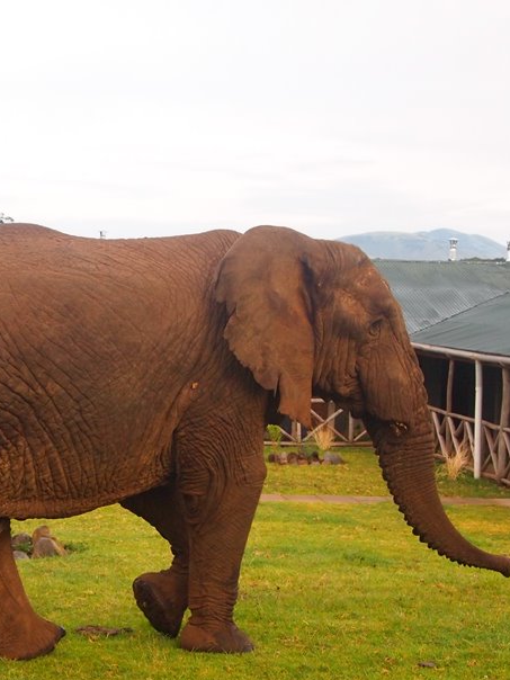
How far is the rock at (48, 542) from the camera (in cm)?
1182.8
